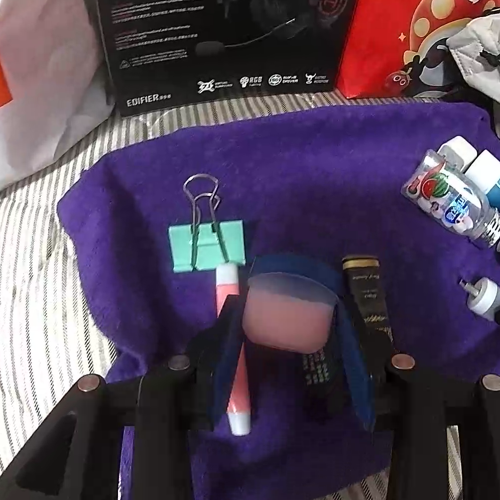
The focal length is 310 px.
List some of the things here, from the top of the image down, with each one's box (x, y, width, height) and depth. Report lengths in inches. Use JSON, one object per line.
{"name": "mint green binder clip", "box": [168, 174, 78, 99], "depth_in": 6.4}
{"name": "black tube", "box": [342, 256, 51, 85], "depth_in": 6.8}
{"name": "pink tube", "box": [216, 264, 35, 172], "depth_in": 4.8}

